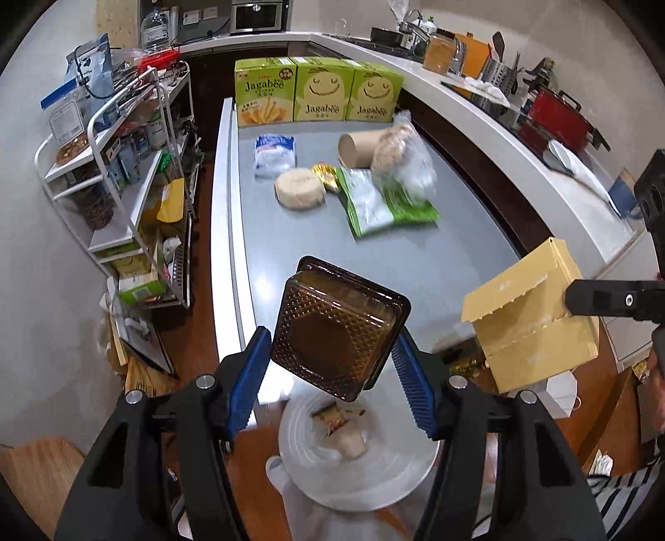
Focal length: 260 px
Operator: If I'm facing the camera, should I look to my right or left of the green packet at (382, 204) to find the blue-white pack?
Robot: right
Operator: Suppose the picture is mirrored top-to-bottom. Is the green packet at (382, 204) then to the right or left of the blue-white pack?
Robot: right
